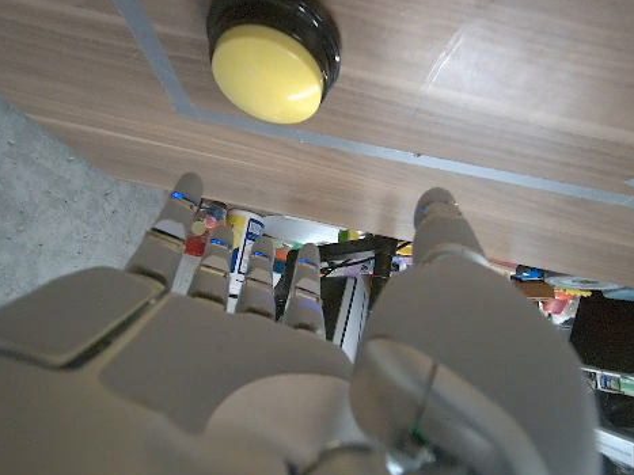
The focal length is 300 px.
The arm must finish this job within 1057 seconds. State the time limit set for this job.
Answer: 1057 seconds
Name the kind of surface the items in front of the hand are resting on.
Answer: It is a wood-grain tabletop marked with strips of grey tape.
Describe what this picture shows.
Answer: A grey robotic hand with its fingers spread reaches toward the edge of a wood-grain table that has a round yellow button in a black base on it, with assorted clutter visible below.
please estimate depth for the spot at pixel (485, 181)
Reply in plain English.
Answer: Looks like 31.3 centimetres.
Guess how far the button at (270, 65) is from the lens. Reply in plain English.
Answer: The camera is 17.7 centimetres from the button at (270, 65).
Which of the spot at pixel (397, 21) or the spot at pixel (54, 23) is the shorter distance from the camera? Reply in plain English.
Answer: The spot at pixel (397, 21) is in front.
